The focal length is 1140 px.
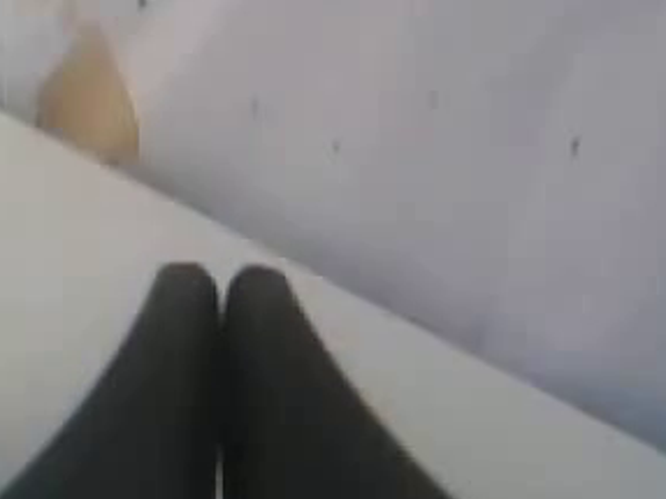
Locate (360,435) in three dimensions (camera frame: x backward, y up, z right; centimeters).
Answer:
(-8.8, -1.3, 0.2)

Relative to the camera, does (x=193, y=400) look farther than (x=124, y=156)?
No

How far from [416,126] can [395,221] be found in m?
0.084

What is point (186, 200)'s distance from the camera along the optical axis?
0.968 m

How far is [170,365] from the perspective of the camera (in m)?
0.095

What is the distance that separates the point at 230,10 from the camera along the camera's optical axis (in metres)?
0.857

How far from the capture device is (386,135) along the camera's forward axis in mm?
845

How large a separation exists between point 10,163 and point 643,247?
510mm

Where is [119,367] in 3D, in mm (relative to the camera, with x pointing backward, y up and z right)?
(-95, -10, -17)

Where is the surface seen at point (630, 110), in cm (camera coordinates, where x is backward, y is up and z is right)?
(-75.0, 9.0, 18.8)

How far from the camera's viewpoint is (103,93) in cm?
95.5

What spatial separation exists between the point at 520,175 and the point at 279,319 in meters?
0.719

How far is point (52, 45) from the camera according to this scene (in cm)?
95.7

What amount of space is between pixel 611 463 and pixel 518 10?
300 millimetres

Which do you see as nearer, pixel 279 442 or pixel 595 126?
pixel 279 442

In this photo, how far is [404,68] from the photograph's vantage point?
810 mm

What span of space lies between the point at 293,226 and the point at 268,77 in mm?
128

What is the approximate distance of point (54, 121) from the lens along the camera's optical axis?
0.997m

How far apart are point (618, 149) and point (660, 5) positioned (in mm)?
102

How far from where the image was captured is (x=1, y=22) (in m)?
0.973

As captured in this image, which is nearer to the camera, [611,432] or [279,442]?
[279,442]
